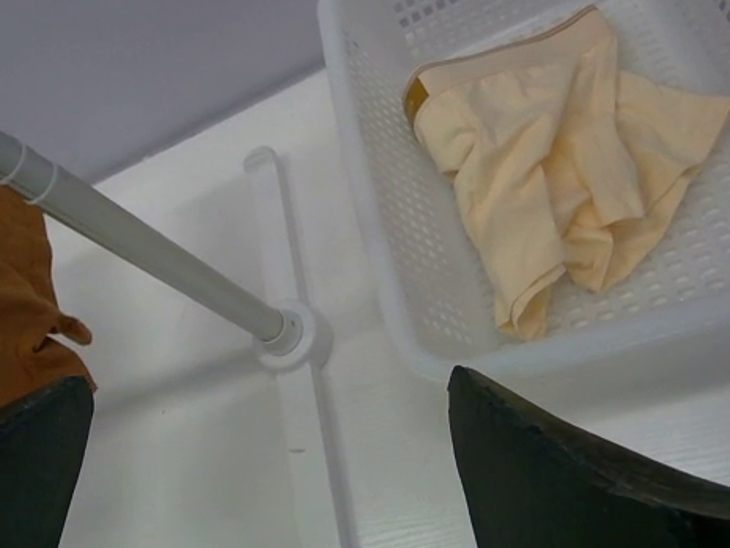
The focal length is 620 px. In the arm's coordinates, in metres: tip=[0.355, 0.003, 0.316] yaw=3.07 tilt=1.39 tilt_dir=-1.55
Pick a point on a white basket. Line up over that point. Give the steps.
White basket: at (339, 51)
Spot straight below the gripper: (502, 538)
Offset right in the image ≈ -0.037 m
Offset up in the image ≈ 0.315 m
Image right, in the arm's axes = (cos(yaw), sin(yaw)) = (cos(3.07), sin(3.07)) = (-0.997, 0.072)
Image up, in the arm's axes = (-sin(yaw), cos(yaw)) = (-0.072, -0.997)
Move = offset right * image right + offset up * image up = -0.037 * (-0.997, 0.072) + 0.315 * (-0.072, -0.997) = (0.014, -0.317) m
Target = tip + move = (0.355, 0.003) + (0.014, -0.317) = (0.369, -0.314) m
Length of the move = sqrt(0.014^2 + (-0.317)^2) = 0.317 m
Lined up before the move (within 0.02 m)? 0.317 >= 0.02, so no
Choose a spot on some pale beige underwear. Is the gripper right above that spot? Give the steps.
Pale beige underwear: at (554, 159)
Spot straight below the gripper: (502, 538)
Offset right in the image ≈ 0.081 m
Offset up in the image ≈ 0.220 m
Image right, in the arm's axes = (cos(yaw), sin(yaw)) = (cos(3.07), sin(3.07)) = (-0.997, 0.072)
Image up, in the arm's axes = (-sin(yaw), cos(yaw)) = (-0.072, -0.997)
Move = offset right * image right + offset up * image up = 0.081 * (-0.997, 0.072) + 0.220 * (-0.072, -0.997) = (-0.097, -0.214) m
Target = tip + move = (0.355, 0.003) + (-0.097, -0.214) = (0.258, -0.211) m
Length of the move = sqrt((-0.097)^2 + (-0.214)^2) = 0.235 m
Lined up (within 0.02 m)? 0.235 >= 0.02, so no
